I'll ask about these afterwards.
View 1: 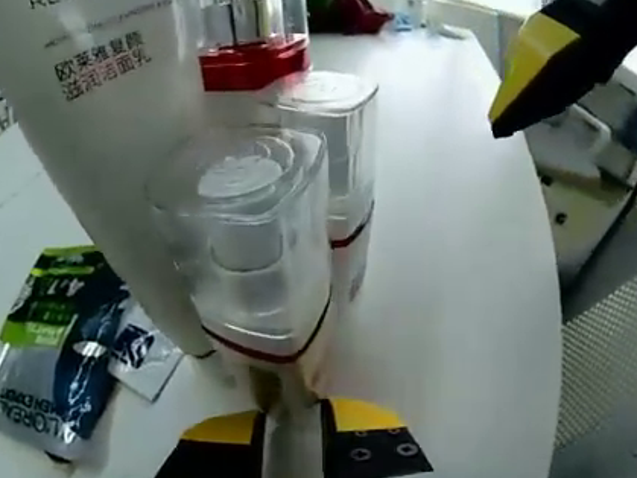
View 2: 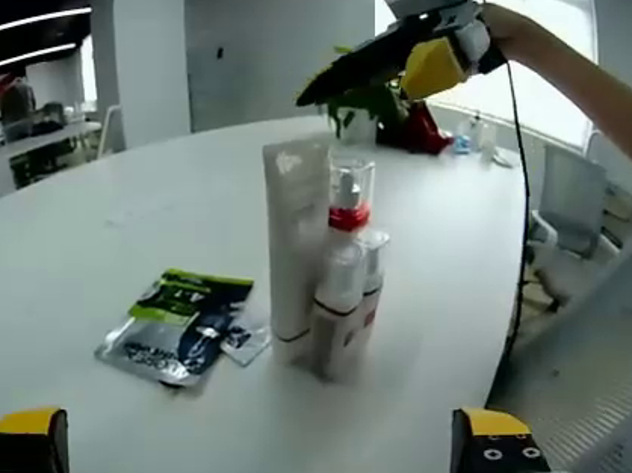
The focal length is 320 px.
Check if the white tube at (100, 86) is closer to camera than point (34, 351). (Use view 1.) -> Yes
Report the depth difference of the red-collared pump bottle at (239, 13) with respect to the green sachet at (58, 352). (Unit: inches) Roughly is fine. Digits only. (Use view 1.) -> -2
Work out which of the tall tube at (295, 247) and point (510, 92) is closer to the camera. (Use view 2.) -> tall tube at (295, 247)
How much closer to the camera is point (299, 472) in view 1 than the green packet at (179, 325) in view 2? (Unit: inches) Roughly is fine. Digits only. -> 7
